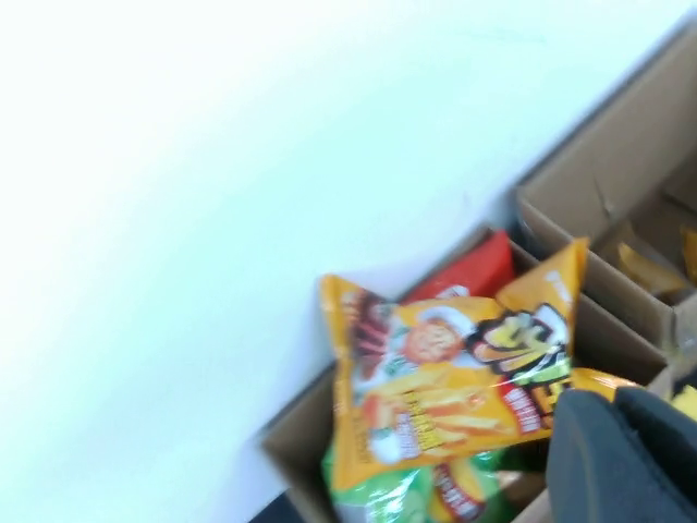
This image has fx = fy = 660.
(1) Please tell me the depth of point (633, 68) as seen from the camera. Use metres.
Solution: 0.610 m
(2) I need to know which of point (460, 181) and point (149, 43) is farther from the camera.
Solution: point (460, 181)
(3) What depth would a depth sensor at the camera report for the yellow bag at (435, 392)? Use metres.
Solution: 0.526 m
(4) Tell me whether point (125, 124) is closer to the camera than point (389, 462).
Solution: yes
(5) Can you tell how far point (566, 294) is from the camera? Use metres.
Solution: 0.521 m
